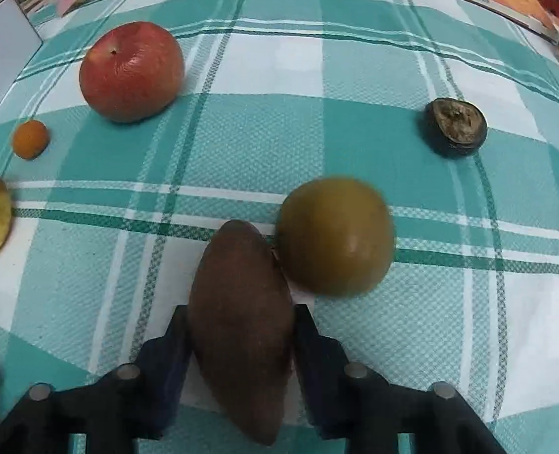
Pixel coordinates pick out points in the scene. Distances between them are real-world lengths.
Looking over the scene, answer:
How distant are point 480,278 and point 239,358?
0.400 ft

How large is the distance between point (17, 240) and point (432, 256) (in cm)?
24.6

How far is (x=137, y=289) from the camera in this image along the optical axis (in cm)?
13.2

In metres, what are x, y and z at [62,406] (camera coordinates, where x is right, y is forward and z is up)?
(-0.056, 0.055, -0.048)

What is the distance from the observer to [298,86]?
18.1cm

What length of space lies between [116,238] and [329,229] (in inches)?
4.36

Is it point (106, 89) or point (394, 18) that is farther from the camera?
point (394, 18)

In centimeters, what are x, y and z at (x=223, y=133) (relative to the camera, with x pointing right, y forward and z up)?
(-3.1, 16.7, 5.4)

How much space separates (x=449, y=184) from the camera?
0.492ft

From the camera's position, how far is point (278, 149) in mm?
161

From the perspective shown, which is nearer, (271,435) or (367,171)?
(271,435)

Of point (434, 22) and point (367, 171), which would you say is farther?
point (434, 22)

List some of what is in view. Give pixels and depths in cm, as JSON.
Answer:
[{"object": "long brown fruit", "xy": [243, 335], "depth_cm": 9.4}, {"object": "dark shrivelled fruit", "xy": [456, 128], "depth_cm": 14.2}, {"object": "green-brown round fruit", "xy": [336, 237], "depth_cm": 9.7}, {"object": "small orange fruit", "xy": [28, 139], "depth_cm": 16.0}]

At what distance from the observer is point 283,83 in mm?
183

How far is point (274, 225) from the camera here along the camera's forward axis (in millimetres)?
144

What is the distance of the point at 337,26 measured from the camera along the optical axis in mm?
213

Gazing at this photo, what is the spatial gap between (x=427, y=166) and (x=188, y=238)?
0.439 ft

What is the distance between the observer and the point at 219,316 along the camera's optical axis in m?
0.095
